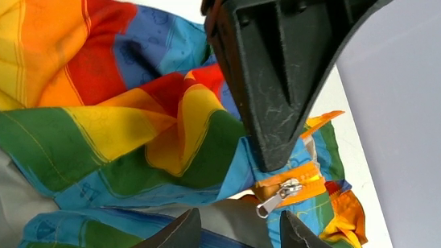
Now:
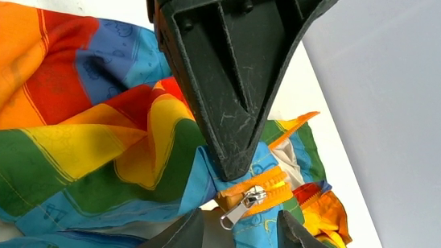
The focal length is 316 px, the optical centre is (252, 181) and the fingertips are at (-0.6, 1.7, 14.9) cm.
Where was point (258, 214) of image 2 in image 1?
[291, 205]
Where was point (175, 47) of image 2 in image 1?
[232, 41]
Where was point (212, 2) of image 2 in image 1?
[271, 1]
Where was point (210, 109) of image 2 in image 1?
[257, 103]
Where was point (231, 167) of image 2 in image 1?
[271, 159]
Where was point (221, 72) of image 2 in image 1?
[270, 68]
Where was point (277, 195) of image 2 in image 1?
[311, 188]
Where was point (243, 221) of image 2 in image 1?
[277, 211]
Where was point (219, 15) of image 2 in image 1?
[275, 14]
